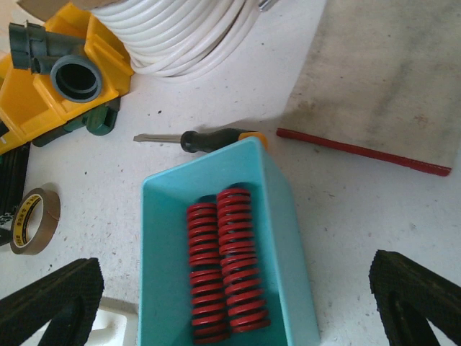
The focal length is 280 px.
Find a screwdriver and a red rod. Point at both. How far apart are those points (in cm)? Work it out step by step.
Screwdriver: at (209, 139), depth ≈ 27.2 cm
Red rod: at (360, 151), depth ≈ 20.6 cm
Difference in the image plane ≈ 11.7 cm
Depth difference = 27.2 - 20.6 = 6.6 cm
Total distance = sqrt(difference in the image plane^2 + depth difference^2) = sqrt(11.7^2 + 6.6^2) = 13.4 cm
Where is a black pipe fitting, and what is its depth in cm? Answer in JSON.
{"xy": [61, 68], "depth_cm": 34.2}
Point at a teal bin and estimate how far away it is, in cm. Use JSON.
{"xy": [162, 289], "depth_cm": 20.9}
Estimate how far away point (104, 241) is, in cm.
34.0
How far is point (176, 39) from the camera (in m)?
0.307
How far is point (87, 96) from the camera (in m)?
0.366
